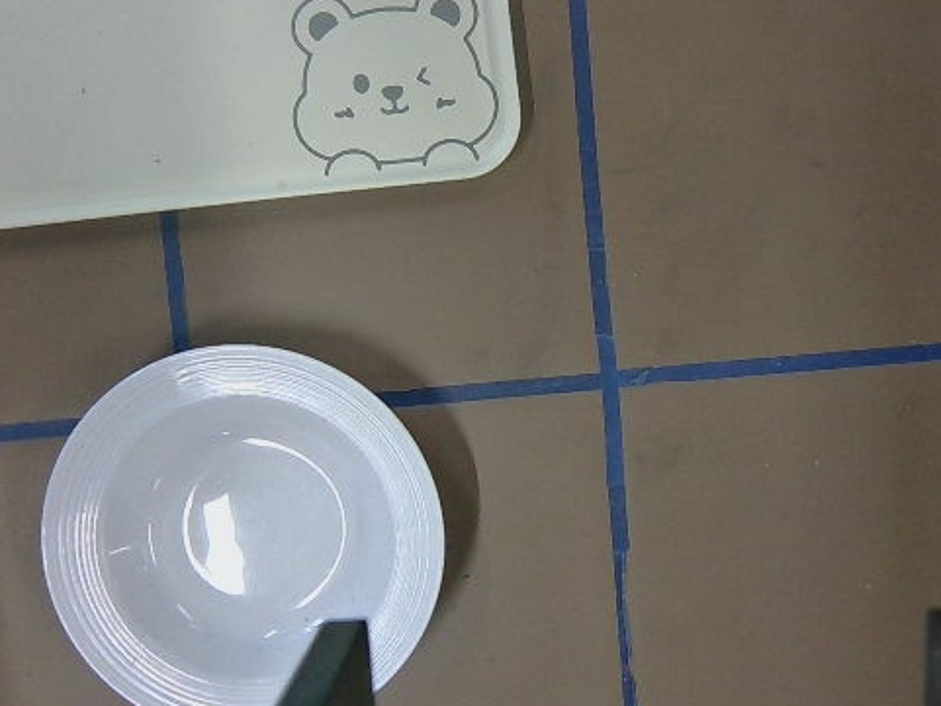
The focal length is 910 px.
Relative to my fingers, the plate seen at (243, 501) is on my left.
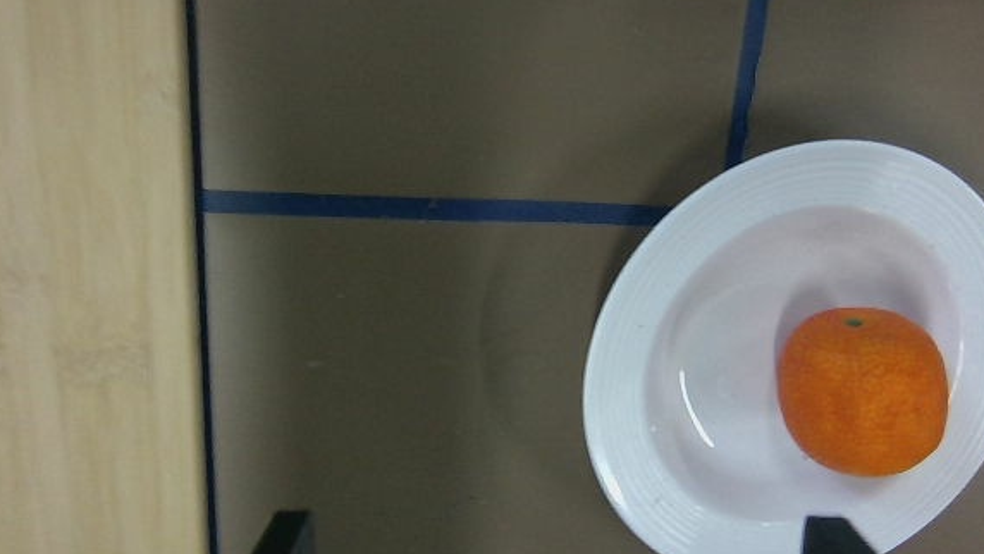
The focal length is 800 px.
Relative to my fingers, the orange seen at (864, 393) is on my right.
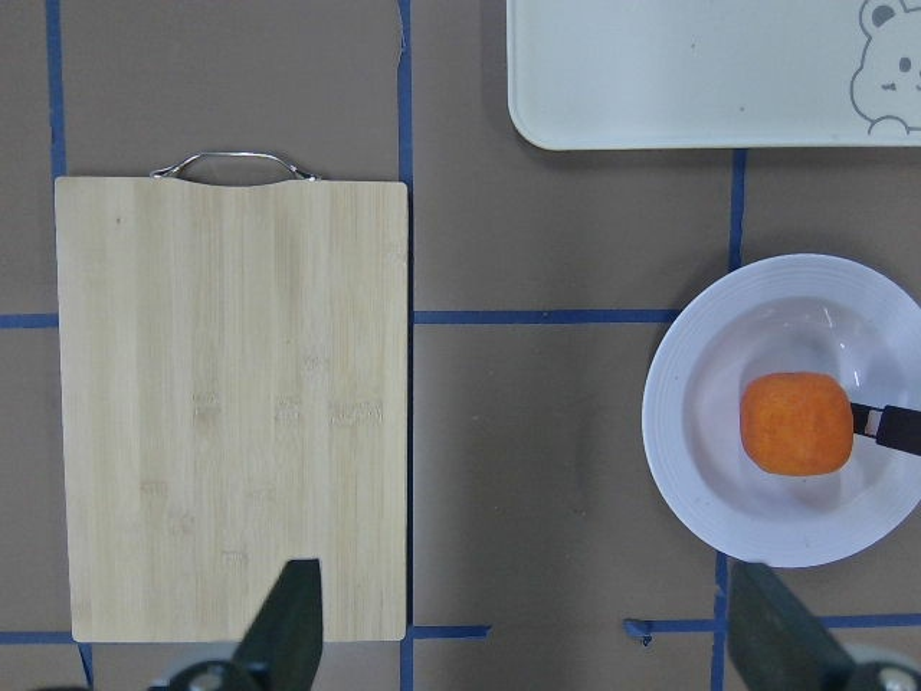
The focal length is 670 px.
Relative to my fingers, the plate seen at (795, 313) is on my right.
